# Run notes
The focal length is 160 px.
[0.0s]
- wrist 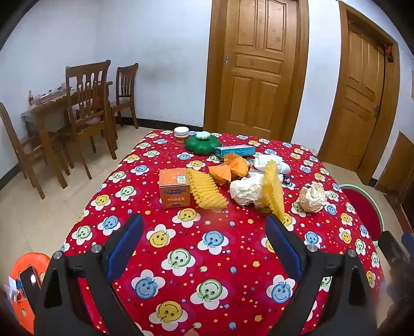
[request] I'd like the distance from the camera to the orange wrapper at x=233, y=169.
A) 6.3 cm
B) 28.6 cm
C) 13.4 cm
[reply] B) 28.6 cm
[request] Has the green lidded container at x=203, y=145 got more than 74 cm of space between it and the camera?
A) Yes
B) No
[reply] B) No
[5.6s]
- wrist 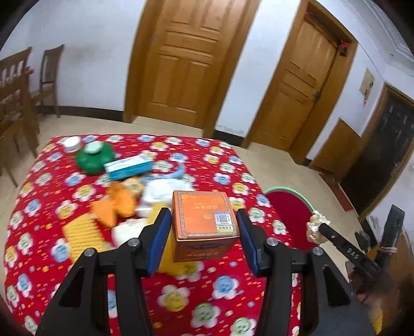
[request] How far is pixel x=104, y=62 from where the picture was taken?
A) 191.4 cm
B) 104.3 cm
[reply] B) 104.3 cm
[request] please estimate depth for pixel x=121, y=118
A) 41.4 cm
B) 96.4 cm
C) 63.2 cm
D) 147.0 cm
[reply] D) 147.0 cm
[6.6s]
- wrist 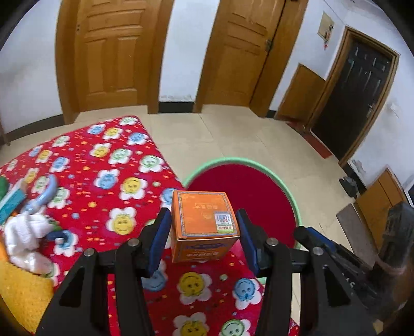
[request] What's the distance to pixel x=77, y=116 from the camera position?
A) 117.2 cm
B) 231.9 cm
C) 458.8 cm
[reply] A) 117.2 cm
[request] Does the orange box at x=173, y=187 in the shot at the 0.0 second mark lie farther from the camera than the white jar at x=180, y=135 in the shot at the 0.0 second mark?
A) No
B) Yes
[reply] A) No
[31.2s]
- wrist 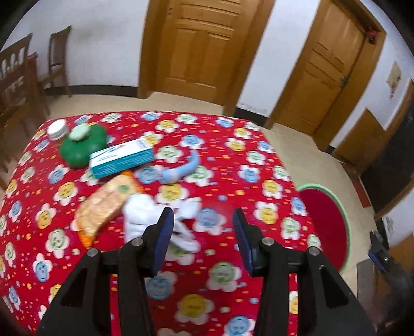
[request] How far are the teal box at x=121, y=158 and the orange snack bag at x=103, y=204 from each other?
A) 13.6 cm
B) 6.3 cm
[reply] B) 6.3 cm
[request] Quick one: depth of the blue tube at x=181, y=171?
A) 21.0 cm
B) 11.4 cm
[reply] A) 21.0 cm
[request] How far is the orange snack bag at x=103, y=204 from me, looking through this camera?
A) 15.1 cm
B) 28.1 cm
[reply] A) 15.1 cm
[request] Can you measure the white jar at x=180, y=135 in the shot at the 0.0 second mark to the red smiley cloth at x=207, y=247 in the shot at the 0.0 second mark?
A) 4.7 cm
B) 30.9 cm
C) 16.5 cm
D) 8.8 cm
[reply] B) 30.9 cm
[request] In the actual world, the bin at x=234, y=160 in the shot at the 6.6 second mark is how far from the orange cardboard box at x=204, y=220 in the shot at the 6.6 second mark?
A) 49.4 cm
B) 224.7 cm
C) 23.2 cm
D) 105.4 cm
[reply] C) 23.2 cm
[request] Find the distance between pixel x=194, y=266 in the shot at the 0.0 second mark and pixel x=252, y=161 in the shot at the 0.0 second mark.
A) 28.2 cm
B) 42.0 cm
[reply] A) 28.2 cm
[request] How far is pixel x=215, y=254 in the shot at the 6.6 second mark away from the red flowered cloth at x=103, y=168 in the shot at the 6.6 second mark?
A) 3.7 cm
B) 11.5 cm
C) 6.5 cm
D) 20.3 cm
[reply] D) 20.3 cm
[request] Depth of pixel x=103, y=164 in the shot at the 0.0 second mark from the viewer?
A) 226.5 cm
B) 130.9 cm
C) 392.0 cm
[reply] B) 130.9 cm
